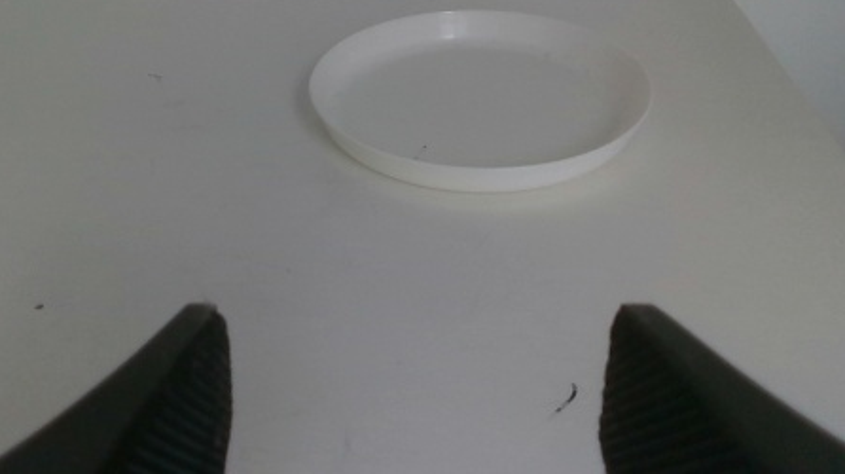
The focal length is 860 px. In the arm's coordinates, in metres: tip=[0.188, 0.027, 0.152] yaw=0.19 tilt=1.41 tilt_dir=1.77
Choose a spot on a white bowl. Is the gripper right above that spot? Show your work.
White bowl: pixel (480, 93)
Spot straight below the gripper: below the picture
Error right in the picture ≈ 0.045 m
Error up in the picture ≈ 0.352 m
Picture right, in the arm's axes = (cos(yaw), sin(yaw)) = (cos(0.19), sin(0.19)) = (0.982, 0.189)
Picture up, in the arm's axes = (-sin(yaw), cos(yaw)) = (-0.189, 0.982)
Move = error right × picture right + error up × picture up = 0.045 × (0.982, 0.189) + 0.352 × (-0.189, 0.982) = (-0.022, 0.354) m
Target = tip + move = (0.188, 0.027) + (-0.022, 0.354) = (0.166, 0.381) m
Distance to move = √((-0.022)² + 0.354²) = 0.355 m
Lined up (within 0.02 m)? 0.355 ≥ 0.02, so no
